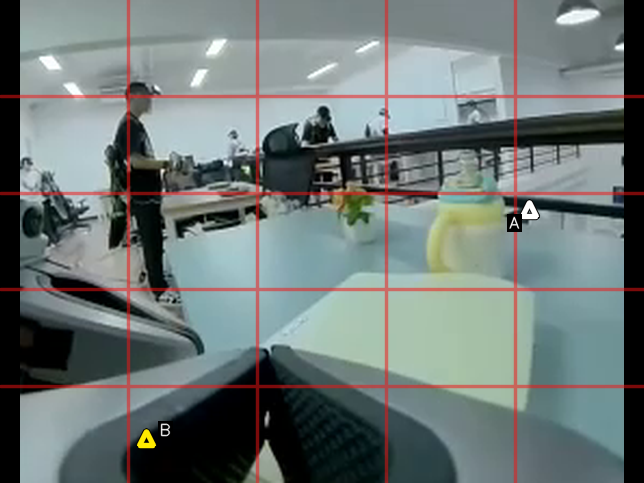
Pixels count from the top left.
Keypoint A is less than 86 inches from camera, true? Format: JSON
{"answer": true}
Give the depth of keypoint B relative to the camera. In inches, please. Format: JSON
{"answer_in": 1.9}
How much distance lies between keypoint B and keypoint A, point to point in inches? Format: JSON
{"answer_in": 42.0}
